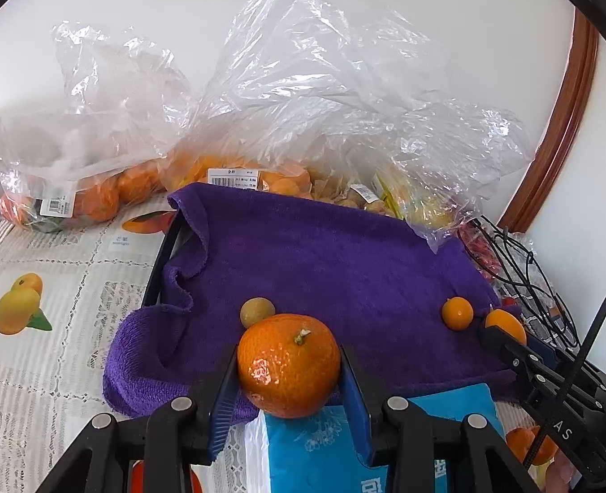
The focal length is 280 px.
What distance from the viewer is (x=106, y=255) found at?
0.20 metres

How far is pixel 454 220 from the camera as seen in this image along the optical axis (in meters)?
0.24

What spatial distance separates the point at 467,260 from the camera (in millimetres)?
297

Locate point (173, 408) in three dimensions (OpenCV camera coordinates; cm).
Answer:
(-3.8, 4.6, 6.3)

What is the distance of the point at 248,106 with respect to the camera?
0.15 metres

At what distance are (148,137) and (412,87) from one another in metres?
0.17

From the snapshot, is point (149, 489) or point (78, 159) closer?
point (149, 489)

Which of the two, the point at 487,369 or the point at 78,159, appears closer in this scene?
the point at 78,159

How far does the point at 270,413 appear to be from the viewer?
91mm

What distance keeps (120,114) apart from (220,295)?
0.532 ft

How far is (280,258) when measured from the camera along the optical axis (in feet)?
0.84

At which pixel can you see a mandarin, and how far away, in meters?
(289, 364), 0.088 meters

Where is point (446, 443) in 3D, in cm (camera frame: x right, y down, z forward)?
(4.3, 5.5, 5.7)

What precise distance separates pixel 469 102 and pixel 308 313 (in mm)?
229

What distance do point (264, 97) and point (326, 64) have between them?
0.04 m

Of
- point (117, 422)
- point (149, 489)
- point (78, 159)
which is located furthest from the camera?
point (78, 159)

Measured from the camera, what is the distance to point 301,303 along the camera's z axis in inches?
8.71

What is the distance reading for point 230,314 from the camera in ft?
0.64
